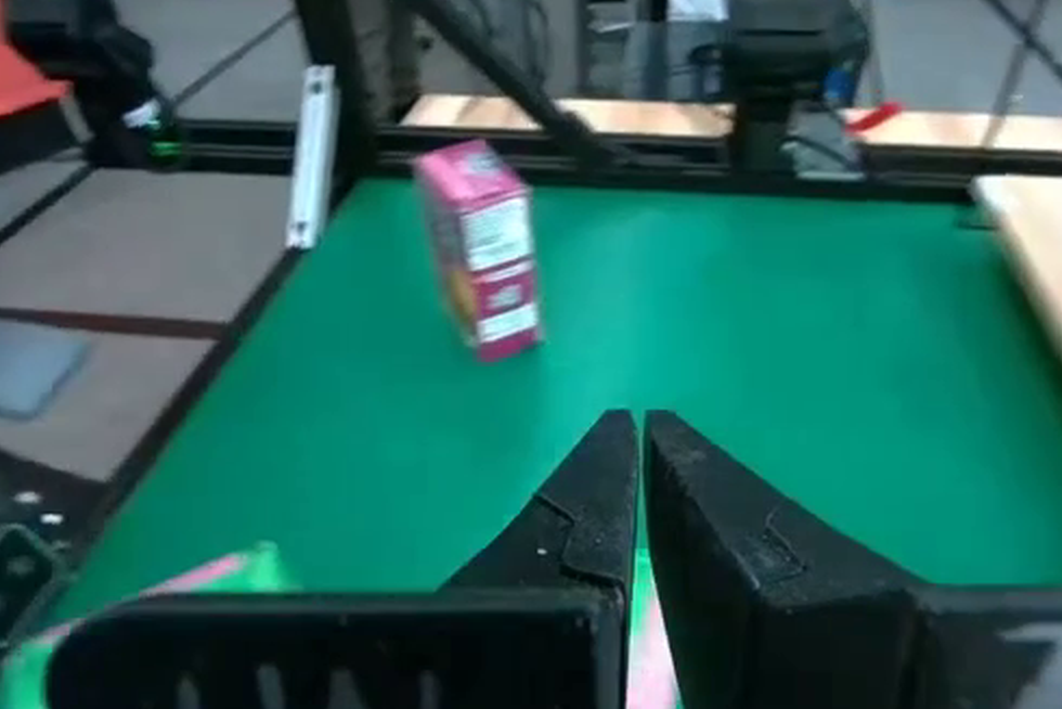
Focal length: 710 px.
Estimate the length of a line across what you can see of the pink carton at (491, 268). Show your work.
Physical size ≈ 13.4 cm
Opposite edges: (464, 145), (510, 354)
Size in pixels = √((510 − 464)² + (354 − 145)²) = 214 px
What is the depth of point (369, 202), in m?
0.62
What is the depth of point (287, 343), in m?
0.49
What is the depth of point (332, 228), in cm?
59.6
